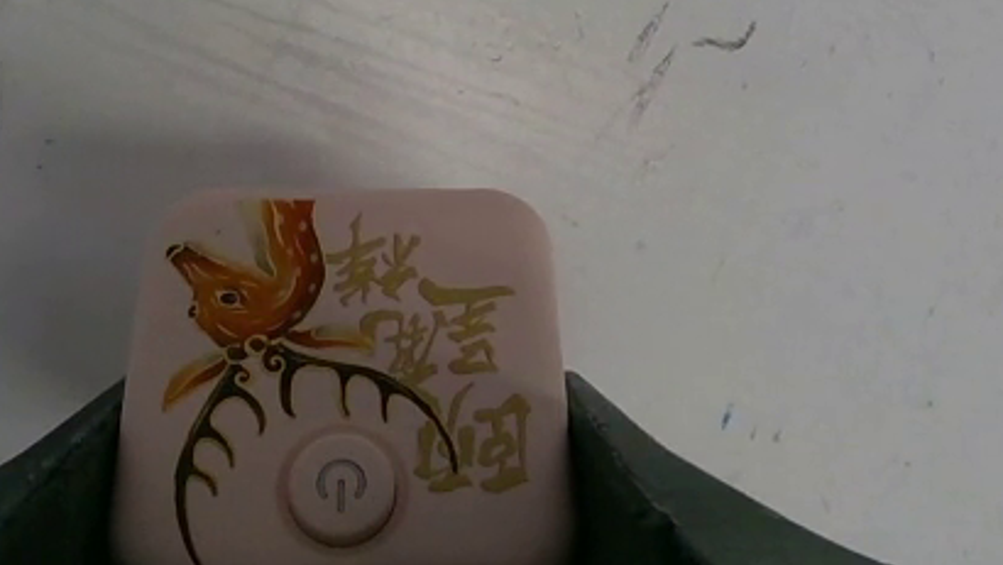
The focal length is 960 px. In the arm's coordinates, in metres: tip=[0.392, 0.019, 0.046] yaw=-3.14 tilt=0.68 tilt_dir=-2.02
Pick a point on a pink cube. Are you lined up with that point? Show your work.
Pink cube: pixel (348, 341)
Spot straight below the gripper: (357, 383)
Offset right in the picture ~ -0.009 m
Offset up in the picture ~ 0.018 m
Picture right, in the arm's axes = (cos(yaw), sin(yaw)) = (cos(-3.14), sin(-3.14)) = (-1.000, -0.002)
Picture up, in the arm's axes = (-sin(yaw), cos(yaw)) = (0.002, -1.000)
Move = offset right * picture right + offset up * picture up = -0.009 * (-1.000, -0.002) + 0.018 * (0.002, -1.000) = (0.009, -0.018) m
Goal = tip + move = (0.392, 0.019) + (0.009, -0.018) = (0.401, 0.001) m
Distance to move = sqrt(0.009**2 + (-0.018)**2) = 0.02012 m
Lined up (within 0.02 m)? 0.02012 >= 0.02, so no
